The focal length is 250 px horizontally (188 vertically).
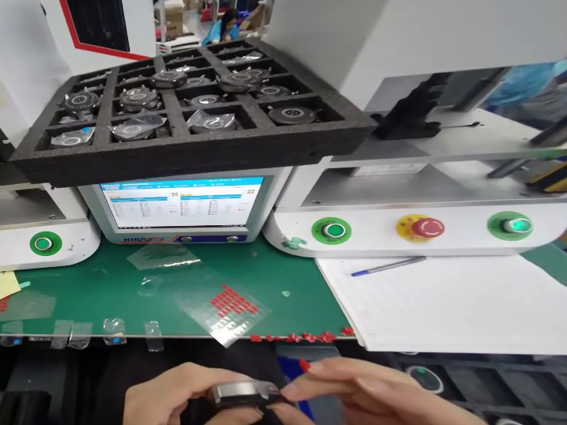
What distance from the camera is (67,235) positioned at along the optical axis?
1.082ft

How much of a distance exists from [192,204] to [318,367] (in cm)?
28.2

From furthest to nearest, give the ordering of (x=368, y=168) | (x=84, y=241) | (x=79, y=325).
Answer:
(x=368, y=168), (x=84, y=241), (x=79, y=325)

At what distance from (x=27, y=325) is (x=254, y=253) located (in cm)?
41.6

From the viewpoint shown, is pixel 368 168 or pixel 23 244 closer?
pixel 23 244

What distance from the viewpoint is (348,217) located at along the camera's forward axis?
1.704 ft

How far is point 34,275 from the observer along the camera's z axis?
31.1 cm

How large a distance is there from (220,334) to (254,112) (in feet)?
1.205

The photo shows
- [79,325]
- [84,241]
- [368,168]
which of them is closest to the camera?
[79,325]

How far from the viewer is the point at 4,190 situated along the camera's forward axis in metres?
0.325

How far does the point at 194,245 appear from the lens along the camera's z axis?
0.447m

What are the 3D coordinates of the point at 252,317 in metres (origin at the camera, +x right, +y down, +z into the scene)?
(-0.037, 0.206, 0.390)

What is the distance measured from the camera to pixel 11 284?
28.2 centimetres

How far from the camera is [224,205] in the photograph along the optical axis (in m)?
0.390

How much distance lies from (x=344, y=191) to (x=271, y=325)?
0.320 meters

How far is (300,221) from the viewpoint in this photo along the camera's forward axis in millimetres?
487

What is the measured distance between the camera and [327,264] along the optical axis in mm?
514

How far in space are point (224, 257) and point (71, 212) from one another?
29.1 centimetres

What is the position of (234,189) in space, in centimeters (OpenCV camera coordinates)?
(-5.9, -4.3, 36.4)

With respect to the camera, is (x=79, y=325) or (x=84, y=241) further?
(x=84, y=241)

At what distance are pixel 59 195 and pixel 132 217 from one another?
0.122 metres

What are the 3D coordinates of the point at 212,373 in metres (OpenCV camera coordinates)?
(-0.038, 0.138, 0.156)
